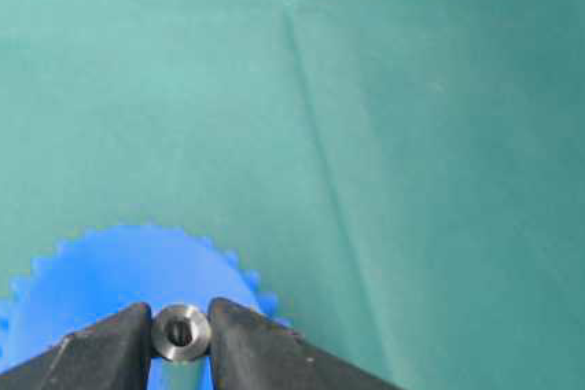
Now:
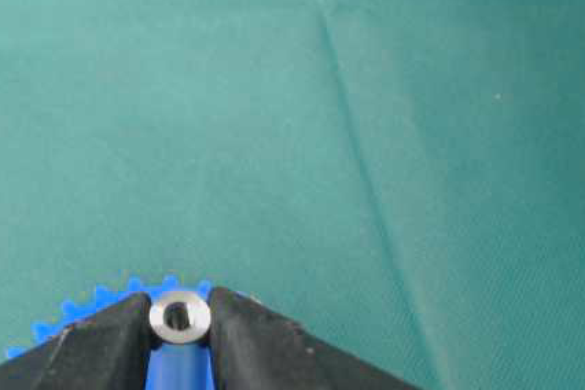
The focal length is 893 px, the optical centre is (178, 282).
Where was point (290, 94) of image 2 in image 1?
[259, 82]
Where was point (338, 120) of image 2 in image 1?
[299, 105]
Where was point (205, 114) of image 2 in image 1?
[185, 98]
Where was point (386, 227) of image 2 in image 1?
[337, 195]
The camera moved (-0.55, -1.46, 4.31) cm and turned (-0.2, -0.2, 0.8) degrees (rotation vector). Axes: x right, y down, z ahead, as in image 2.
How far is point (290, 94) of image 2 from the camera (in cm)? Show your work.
Match in image 1: (259, 82)
Lens distortion: small
Corrected for the turn = (259, 82) rotated by (0.2, 0.2, -0.8) degrees = (259, 78)
Parallax in x = 259 − 290 = -31 px
Pixels from centre = 259 − 178 = 81 px
Depth = (focal length × move right − pixels from centre × move ahead) / parallax = (893 × (-0.55) − 81 × 4.31) / (-31) = (-491.15 − 349.11) / (-31) = -840.26 / (-31) = 27.1 cm
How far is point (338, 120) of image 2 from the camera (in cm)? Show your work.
Match in image 1: (299, 105)
Lens distortion: small
Corrected for the turn = (299, 105) rotated by (0.2, 0.2, -0.8) degrees = (300, 100)
Parallax in x = 300 − 338 = -38 px
Pixels from centre = 300 − 178 = 122 px
Depth = (focal length × move right − pixels from centre × move ahead) / parallax = (893 × (-0.55) − 122 × 4.31) / (-38) = (-491.15 − 525.82) / (-38) = -1016.97 / (-38) = 26.8 cm
